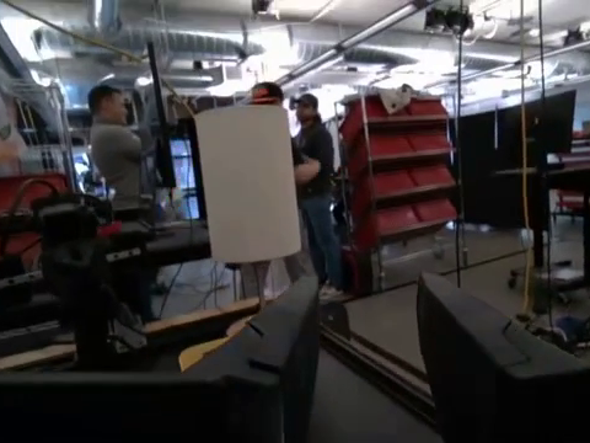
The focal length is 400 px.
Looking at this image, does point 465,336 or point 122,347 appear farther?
point 122,347

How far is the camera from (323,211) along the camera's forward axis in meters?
3.28

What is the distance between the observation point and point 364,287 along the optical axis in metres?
3.41

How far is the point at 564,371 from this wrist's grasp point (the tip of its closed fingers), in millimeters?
58

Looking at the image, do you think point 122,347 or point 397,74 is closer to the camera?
point 122,347

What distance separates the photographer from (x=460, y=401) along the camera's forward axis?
2.92 inches

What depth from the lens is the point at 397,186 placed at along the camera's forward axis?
144.63 inches

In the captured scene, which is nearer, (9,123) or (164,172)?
(164,172)

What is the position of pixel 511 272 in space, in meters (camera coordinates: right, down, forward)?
(1.871, 0.439, 3.330)

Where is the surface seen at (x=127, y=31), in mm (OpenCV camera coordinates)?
(-1632, -1856, 4022)

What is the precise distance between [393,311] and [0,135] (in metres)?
2.67

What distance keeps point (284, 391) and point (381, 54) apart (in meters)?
5.44

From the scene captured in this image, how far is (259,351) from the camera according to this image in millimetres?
66

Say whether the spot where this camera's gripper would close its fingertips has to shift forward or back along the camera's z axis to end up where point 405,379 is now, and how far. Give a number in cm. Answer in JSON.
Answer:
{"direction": "forward", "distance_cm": 42.9}

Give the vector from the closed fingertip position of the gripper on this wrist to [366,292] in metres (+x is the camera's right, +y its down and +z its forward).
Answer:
(0.604, 0.587, 3.309)

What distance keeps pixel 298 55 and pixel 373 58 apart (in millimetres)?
949

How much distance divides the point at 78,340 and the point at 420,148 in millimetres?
3527

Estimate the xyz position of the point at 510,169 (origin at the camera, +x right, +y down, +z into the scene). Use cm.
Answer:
(170.7, -41.4, 306.0)

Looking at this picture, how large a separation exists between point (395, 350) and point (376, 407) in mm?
2046

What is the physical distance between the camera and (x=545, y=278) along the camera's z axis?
2875 millimetres

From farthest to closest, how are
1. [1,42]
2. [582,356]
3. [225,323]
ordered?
[1,42] → [582,356] → [225,323]

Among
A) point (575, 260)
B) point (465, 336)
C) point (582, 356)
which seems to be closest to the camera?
point (465, 336)

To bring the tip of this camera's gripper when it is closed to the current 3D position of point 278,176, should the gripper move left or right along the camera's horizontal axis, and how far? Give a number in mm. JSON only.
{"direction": "left", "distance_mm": 44}

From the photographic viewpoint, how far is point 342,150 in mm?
3750

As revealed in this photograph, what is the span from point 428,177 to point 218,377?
157.76 inches

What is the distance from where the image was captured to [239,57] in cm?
460.7

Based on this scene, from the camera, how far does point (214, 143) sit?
658 mm
